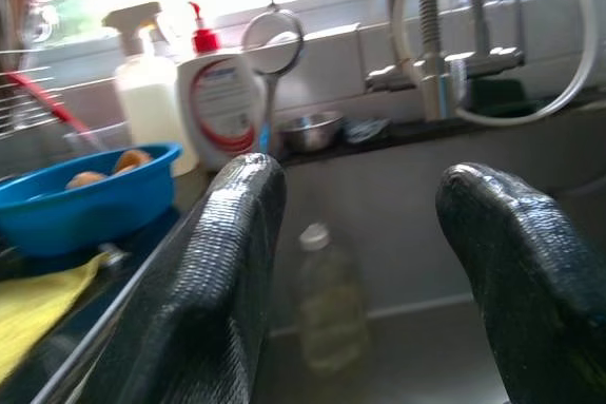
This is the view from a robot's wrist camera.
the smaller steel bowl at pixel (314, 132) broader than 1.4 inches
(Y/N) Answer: Y
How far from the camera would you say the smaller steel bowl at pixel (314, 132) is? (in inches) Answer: around 19.5 inches
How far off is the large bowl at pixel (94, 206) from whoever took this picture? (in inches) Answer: around 12.6 inches
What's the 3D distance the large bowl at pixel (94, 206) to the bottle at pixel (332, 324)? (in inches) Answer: around 11.4 inches
